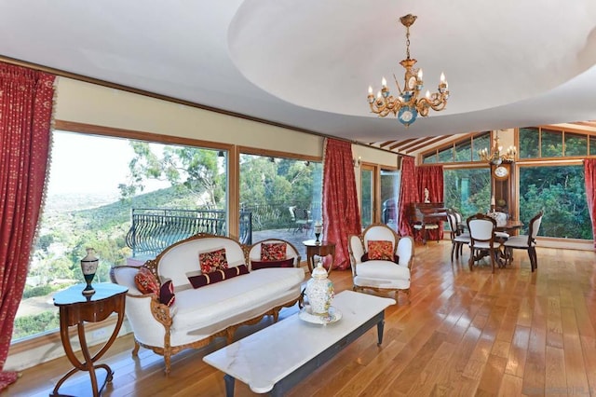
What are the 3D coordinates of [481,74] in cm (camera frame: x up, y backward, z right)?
(149, -378, 221)

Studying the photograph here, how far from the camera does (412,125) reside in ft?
17.4

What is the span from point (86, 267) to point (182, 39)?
184 cm

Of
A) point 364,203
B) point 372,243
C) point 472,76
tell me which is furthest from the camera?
point 364,203

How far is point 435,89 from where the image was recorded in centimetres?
422

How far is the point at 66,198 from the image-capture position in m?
3.09

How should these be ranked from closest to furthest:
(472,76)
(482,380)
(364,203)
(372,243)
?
(482,380), (472,76), (372,243), (364,203)

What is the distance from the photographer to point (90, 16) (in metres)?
1.98

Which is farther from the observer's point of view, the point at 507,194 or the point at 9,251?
the point at 507,194

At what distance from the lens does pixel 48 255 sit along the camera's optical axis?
9.79ft

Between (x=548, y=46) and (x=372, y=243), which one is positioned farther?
(x=372, y=243)

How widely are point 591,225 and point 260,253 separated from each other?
27.5ft

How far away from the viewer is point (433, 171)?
9891 mm

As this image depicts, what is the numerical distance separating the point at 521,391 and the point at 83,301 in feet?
10.6

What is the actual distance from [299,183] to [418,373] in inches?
153

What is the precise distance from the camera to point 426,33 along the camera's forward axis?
296cm

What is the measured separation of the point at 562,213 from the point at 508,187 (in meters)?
1.34

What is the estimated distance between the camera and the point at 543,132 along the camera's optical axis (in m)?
8.23

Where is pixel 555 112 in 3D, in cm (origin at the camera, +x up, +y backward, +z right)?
(118, -431, 353)

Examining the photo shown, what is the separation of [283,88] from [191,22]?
68.5 inches

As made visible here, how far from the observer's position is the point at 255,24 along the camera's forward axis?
8.29 feet

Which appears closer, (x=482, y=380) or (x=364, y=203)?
(x=482, y=380)

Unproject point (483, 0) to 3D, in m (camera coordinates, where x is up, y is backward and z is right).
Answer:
(1.54, -2.45, 1.45)
